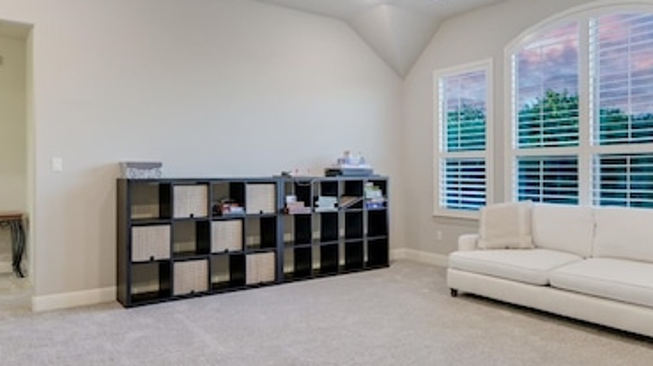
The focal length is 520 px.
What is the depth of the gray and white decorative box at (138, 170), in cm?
464.3
